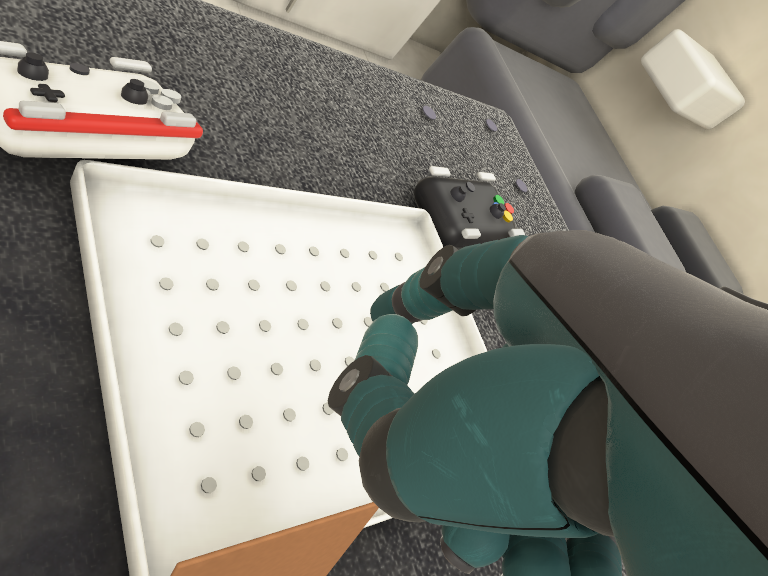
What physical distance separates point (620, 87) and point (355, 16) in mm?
1340

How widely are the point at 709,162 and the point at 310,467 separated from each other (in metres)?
2.561

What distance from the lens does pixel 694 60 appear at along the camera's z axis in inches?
86.90

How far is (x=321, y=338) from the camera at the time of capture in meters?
0.586

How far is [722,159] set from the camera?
2.456 meters

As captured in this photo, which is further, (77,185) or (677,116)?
(677,116)

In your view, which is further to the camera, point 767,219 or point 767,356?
point 767,219

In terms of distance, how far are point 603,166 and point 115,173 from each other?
2.405 meters

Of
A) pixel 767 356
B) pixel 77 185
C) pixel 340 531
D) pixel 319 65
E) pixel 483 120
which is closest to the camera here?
pixel 767 356

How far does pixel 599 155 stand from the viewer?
2.596 metres

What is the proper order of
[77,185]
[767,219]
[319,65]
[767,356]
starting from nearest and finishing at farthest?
[767,356] → [77,185] → [319,65] → [767,219]

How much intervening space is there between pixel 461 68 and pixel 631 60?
0.948 m

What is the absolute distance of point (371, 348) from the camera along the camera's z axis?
0.513 ft

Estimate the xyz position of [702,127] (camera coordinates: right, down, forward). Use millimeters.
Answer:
(1376, -693, 2516)

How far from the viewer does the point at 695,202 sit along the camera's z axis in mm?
2533

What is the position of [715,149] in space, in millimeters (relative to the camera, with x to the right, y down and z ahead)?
(1410, -589, 2477)

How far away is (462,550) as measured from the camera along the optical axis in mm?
120

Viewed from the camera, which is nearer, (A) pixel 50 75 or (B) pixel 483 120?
(A) pixel 50 75

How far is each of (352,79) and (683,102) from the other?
185.2 centimetres

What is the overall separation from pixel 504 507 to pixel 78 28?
68.0 centimetres

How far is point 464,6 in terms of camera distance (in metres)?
2.769

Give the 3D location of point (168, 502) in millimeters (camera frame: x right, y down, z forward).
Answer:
(-156, 155, 421)

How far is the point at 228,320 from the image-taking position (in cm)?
53.0
